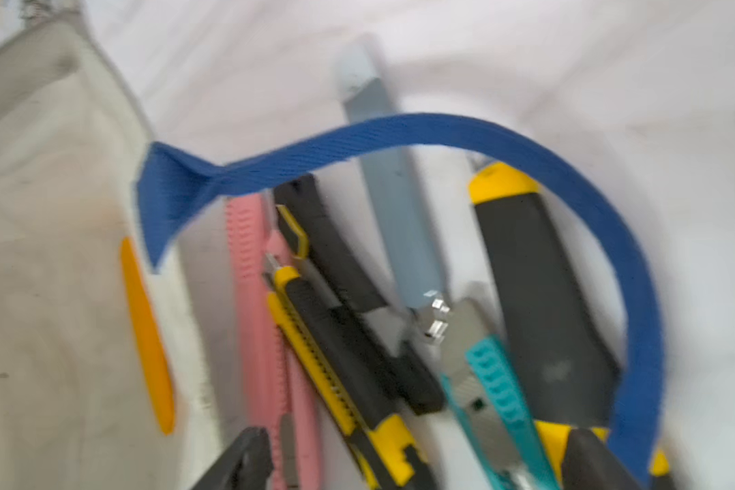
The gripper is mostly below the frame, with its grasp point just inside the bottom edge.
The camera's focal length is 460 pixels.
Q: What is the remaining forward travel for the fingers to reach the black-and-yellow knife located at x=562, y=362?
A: Approximately 6.6 centimeters
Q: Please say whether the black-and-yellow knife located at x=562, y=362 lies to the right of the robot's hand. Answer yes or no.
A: Yes
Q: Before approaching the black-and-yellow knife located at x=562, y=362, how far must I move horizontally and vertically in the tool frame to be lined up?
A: Right: 5.5 centimeters, down: 4.1 centimeters
